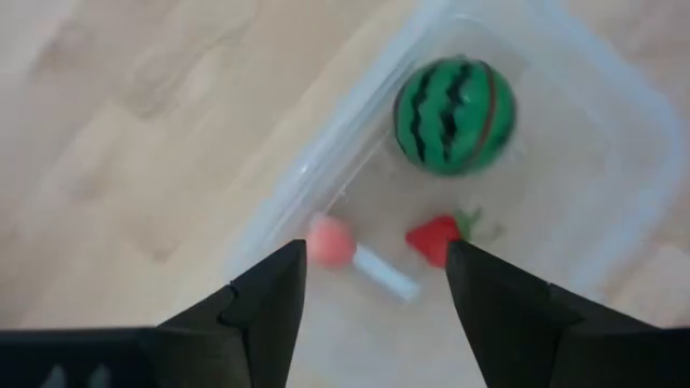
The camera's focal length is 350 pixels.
- the watermelon ball at pixel (454, 108) width estimate: 0.056 meters
- measured depth of the watermelon ball at pixel (454, 108): 0.154 meters
